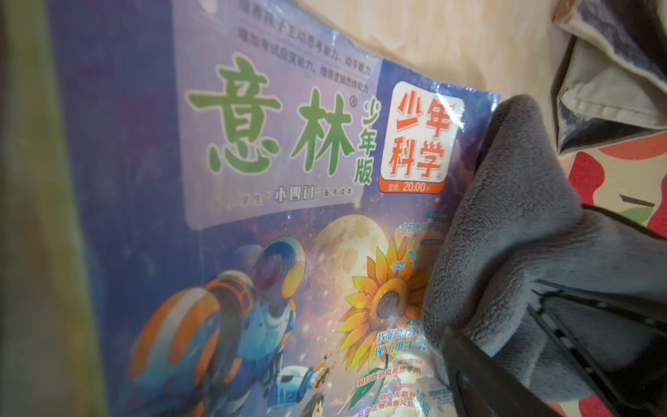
1. How far is the grey cloth at (504, 234) from where the picture was taken? [centimetres] Roughly is fine. Number only.
12
2. In gripper terms, how much left/right and up/down until the tool tip points at the grey cloth at (504, 234)? [centimetres] Roughly is fine. Number only. Count left and up as positive.
(-9, 2)
